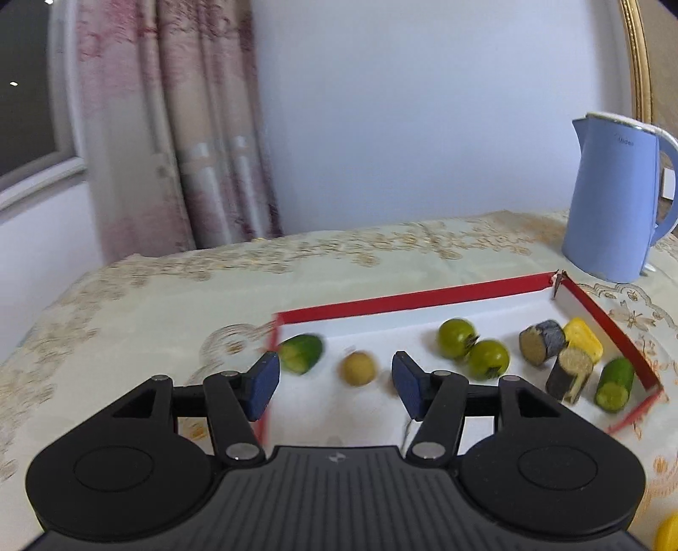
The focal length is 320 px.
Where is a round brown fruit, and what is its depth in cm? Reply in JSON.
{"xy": [358, 368], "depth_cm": 23.7}
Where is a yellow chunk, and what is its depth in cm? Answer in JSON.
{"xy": [585, 339], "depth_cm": 21.7}
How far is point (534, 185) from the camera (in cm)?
92.1
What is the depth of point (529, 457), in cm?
5.1
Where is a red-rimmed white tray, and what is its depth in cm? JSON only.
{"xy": [424, 297], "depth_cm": 30.2}
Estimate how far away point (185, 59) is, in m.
0.586
